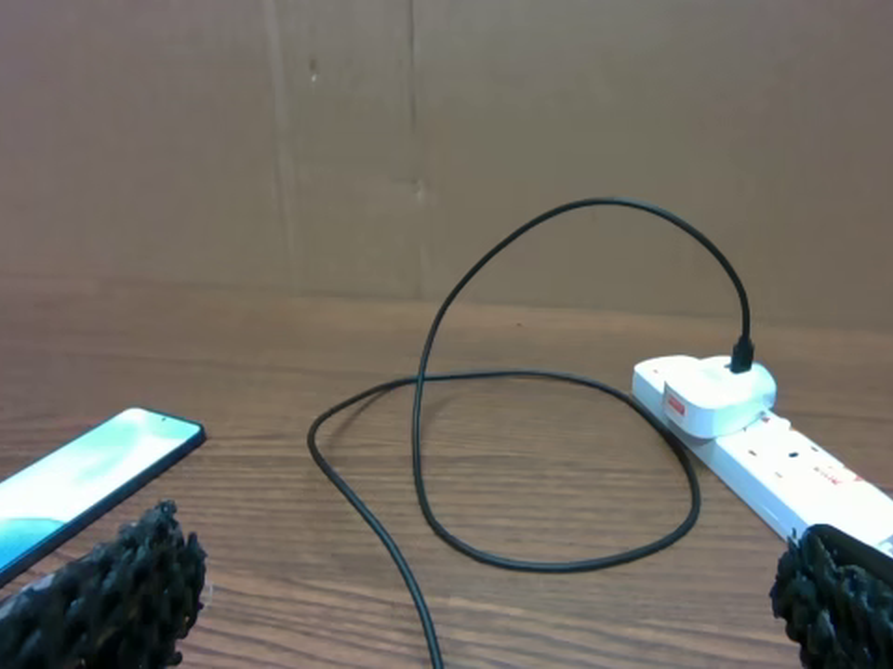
Forward distance along the gripper's pointing direction, fingertips to the phone at pixel column 28, row 513? (Unit: cm) Answer: 19.5 centimeters
is the phone at pixel column 28, row 513 left of the jaws Answer: yes
